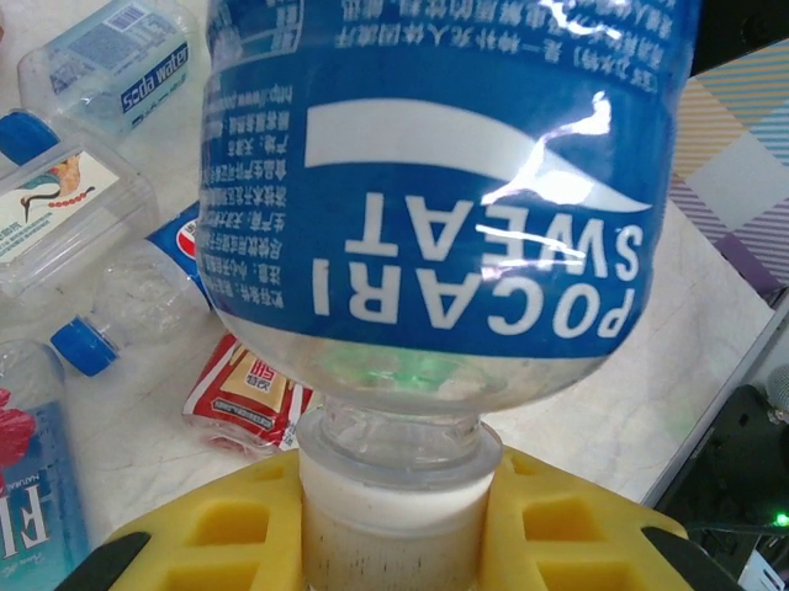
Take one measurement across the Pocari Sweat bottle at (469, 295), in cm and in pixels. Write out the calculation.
Real size ≈ 6.6 cm
Edge pixels: (211, 295), (647, 295)
Size in pixels = 647 - 211 = 436 px
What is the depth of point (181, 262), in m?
0.263
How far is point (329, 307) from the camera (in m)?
0.061
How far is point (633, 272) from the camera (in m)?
0.067
